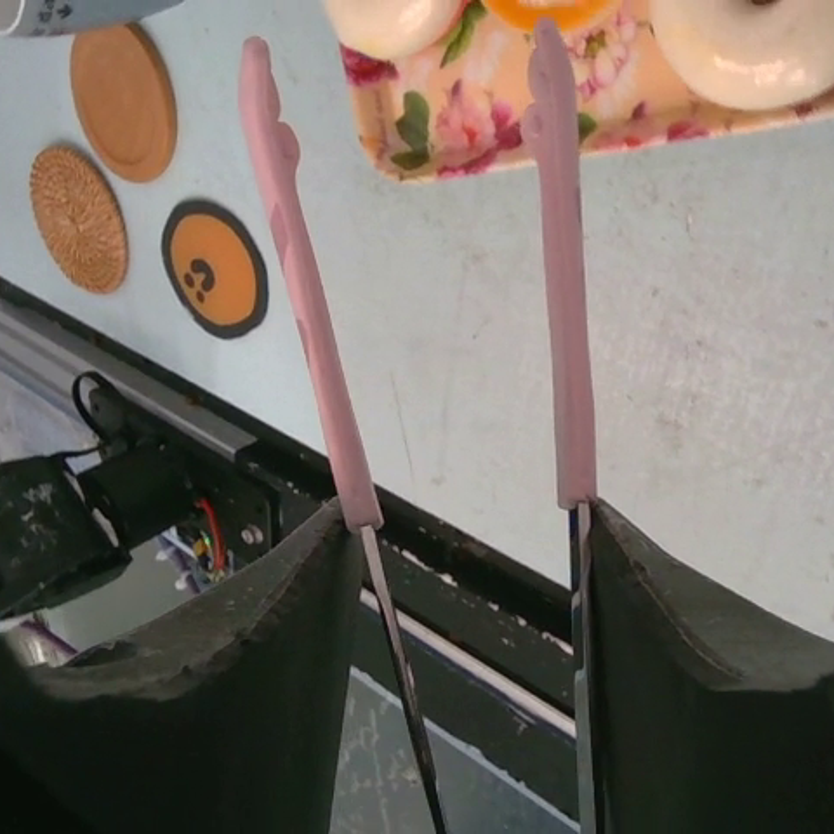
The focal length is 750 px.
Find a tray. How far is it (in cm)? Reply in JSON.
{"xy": [440, 99], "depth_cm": 30.7}
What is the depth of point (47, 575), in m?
0.426
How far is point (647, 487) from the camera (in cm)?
32.4
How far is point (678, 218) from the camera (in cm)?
27.3
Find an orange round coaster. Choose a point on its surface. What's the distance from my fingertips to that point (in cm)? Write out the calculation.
Where the fingertips would meet: pixel (466, 508), depth: about 14.9 cm
Orange round coaster: pixel (77, 212), depth: about 49.1 cm
Forward = object depth - fingertip depth = 49.1 - 14.9 = 34.2 cm
Right of the fingertips: about -25.9 cm
Down from the fingertips: about -15.3 cm
Total distance = sqrt(forward^2 + right^2 + down^2) = sqrt(34.2^2 + (-25.9)^2 + (-15.3)^2) = 45.5 cm
